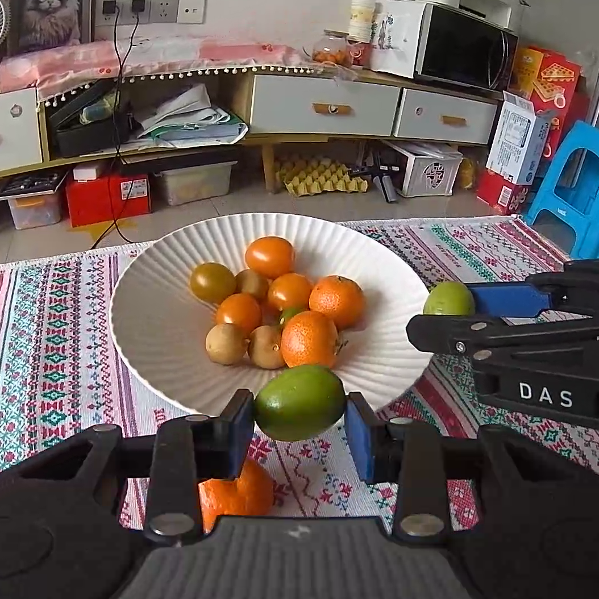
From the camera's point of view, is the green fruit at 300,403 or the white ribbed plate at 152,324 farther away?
the white ribbed plate
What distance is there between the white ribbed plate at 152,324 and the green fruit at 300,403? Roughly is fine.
6 inches
